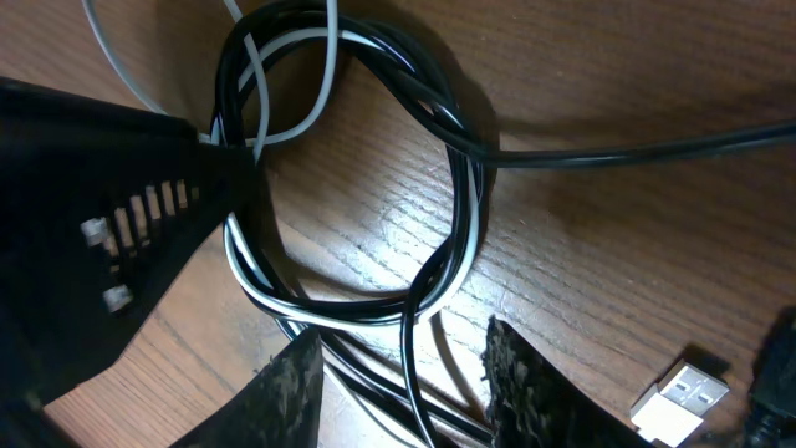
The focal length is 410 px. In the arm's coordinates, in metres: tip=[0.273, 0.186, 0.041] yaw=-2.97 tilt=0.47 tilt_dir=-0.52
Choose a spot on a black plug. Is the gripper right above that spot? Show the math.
Black plug: pixel (772, 393)
Going straight down, the gripper lands at: (443, 309)
Offset right in the picture ≈ 0.091 m
Offset up in the picture ≈ -0.013 m
Picture right, in the arm's axes = (cos(yaw), sin(yaw)) = (cos(-2.97), sin(-2.97)) = (-0.985, -0.171)
Picture up, in the arm's axes = (-sin(yaw), cos(yaw)) = (0.171, -0.985)
Move = offset right · picture right + offset up · picture up = 0.091 · (-0.985, -0.171) + (-0.013) · (0.171, -0.985) = (-0.092, -0.003) m
New position = tip + move = (0.273, 0.186) + (-0.092, -0.003) = (0.181, 0.183) m
Length of the move = √((-0.092)² + (-0.003)²) = 0.092 m
Lined up (within 0.02 m)? 0.092 ≥ 0.02, so no
